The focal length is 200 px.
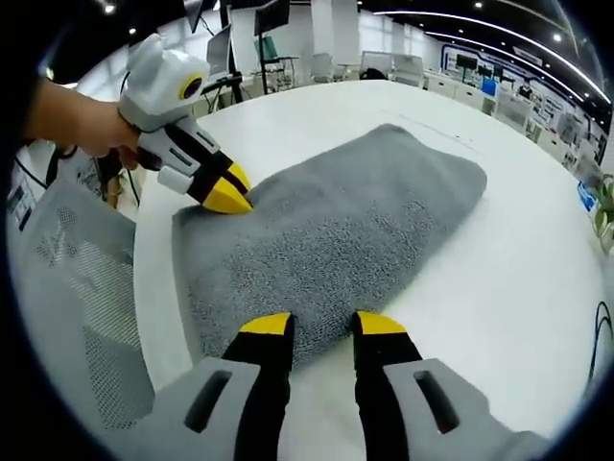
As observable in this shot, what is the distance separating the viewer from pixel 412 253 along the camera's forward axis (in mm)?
144

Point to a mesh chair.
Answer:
(81, 297)

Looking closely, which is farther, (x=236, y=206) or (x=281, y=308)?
(x=236, y=206)

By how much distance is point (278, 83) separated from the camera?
6.331 feet

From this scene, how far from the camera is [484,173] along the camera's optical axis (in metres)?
0.196

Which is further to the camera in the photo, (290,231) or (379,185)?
(379,185)

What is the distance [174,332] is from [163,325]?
16mm

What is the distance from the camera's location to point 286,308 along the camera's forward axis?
123mm

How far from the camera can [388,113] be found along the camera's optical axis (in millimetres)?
423

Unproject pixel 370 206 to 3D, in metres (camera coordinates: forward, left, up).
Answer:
(0.172, -0.046, 0.017)

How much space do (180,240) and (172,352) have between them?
11.1cm

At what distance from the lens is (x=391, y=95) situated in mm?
591

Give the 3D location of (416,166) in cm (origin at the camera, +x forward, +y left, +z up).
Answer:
(20.3, -11.1, 6.6)

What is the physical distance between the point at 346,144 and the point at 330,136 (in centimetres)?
9.1

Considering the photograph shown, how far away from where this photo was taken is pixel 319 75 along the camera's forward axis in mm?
2738

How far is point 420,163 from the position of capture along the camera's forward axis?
20.6 centimetres

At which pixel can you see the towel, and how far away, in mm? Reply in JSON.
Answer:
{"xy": [327, 230], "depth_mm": 157}

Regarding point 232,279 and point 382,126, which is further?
point 382,126

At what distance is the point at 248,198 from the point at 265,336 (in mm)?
148
